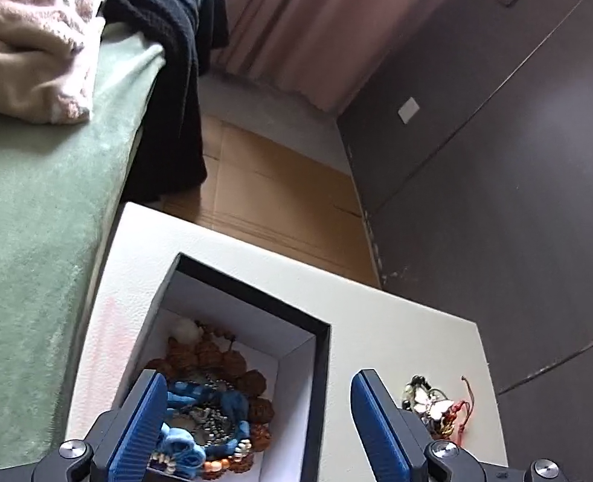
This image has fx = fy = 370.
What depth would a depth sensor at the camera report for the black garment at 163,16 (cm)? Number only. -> 46.2
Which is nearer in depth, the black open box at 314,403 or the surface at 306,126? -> black open box at 314,403
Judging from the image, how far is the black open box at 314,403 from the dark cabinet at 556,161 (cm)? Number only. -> 83.0
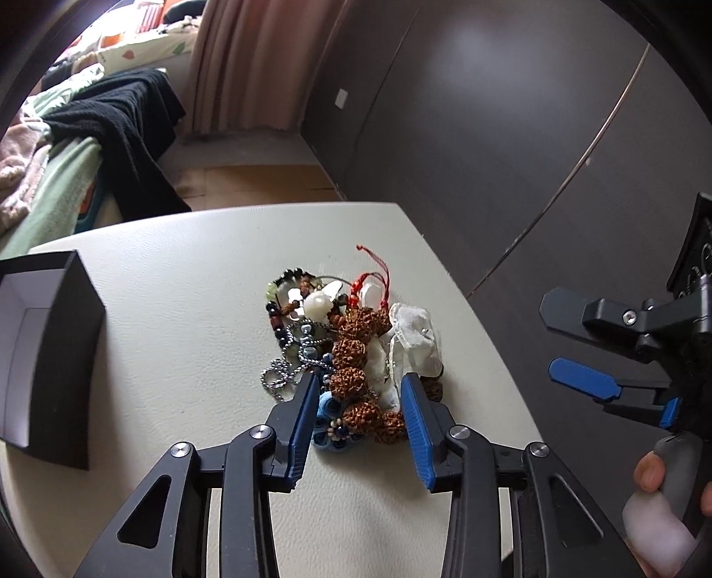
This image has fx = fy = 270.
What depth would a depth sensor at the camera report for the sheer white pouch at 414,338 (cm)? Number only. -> 15.1
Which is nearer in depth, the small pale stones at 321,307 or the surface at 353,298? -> small pale stones at 321,307
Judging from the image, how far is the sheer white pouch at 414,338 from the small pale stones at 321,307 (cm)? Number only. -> 5.6
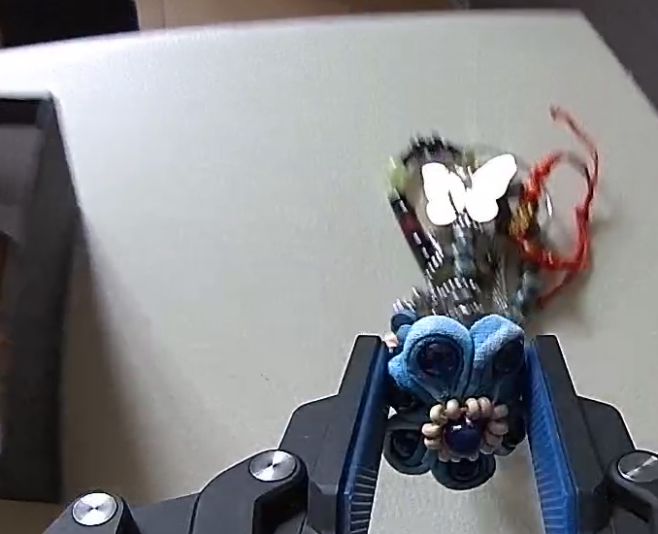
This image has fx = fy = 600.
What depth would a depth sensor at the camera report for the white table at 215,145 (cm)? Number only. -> 23.6
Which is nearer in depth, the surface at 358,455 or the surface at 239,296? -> surface at 358,455
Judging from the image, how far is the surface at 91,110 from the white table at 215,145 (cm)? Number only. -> 5.9
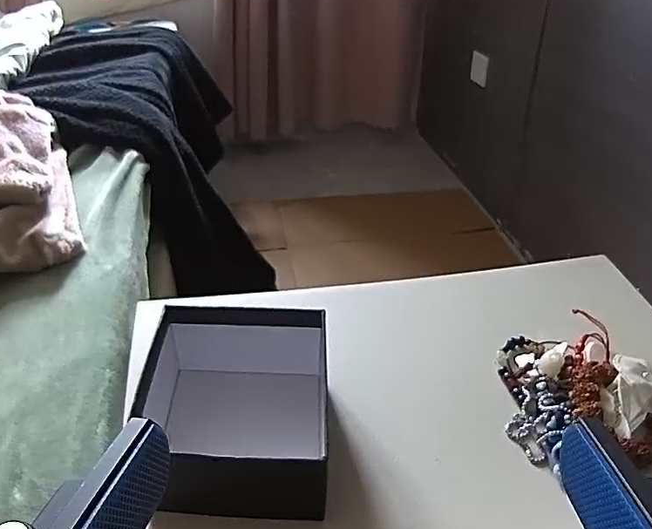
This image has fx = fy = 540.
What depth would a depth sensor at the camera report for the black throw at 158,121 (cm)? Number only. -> 72.6
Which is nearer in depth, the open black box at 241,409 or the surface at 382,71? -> open black box at 241,409
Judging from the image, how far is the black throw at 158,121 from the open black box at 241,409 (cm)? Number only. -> 53.5
